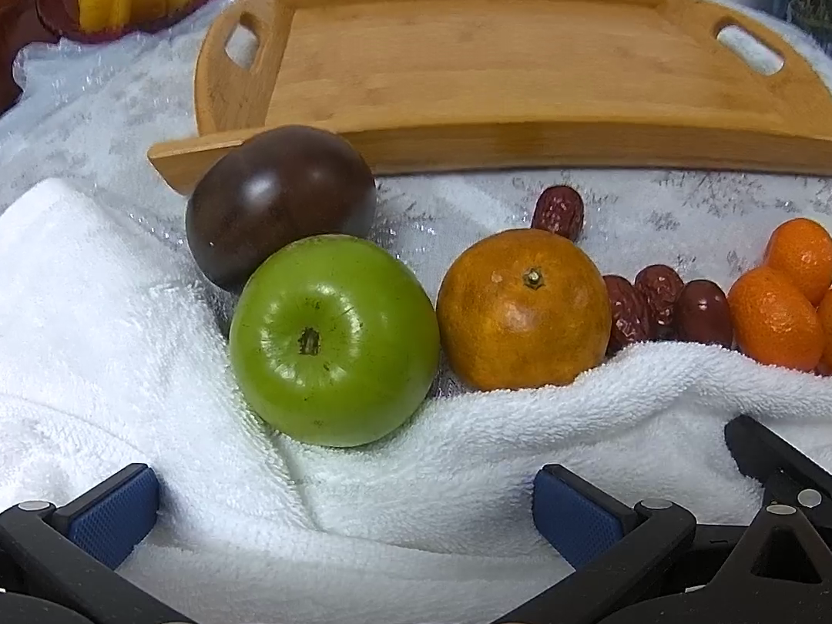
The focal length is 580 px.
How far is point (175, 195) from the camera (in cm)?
25.9
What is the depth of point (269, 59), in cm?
32.1
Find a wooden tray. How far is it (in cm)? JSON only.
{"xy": [430, 73], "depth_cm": 29.8}
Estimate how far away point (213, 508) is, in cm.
13.7
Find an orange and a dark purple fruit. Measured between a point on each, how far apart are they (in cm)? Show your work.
Orange: pixel (525, 313), depth ≈ 15.0 cm
Dark purple fruit: pixel (293, 181), depth ≈ 17.0 cm
Gap in the image plane ≈ 7.6 cm
Depth gap = 17.0 - 15.0 = 2.0 cm
Distance = √(gap in the image plane² + depth gap²) = √(7.6² + 2.0²) = 7.9 cm
